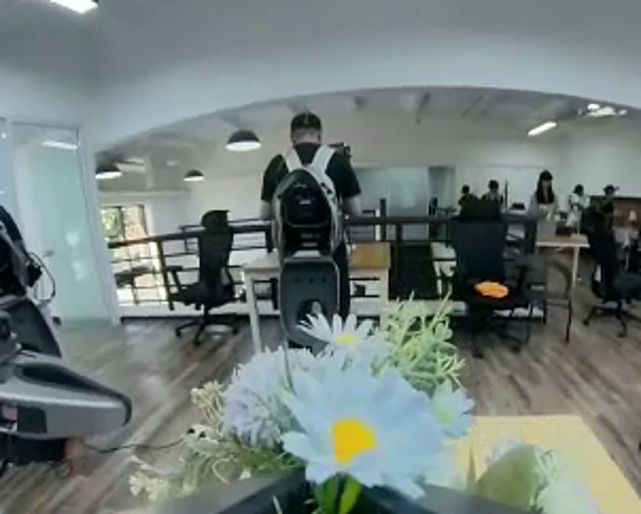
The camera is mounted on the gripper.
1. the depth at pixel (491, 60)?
9.1ft
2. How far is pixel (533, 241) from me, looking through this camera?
9.5ft
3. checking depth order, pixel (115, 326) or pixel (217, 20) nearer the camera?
pixel (217, 20)
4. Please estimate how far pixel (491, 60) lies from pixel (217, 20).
9.2ft
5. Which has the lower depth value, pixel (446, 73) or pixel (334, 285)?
pixel (334, 285)
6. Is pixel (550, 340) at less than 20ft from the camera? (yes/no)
yes
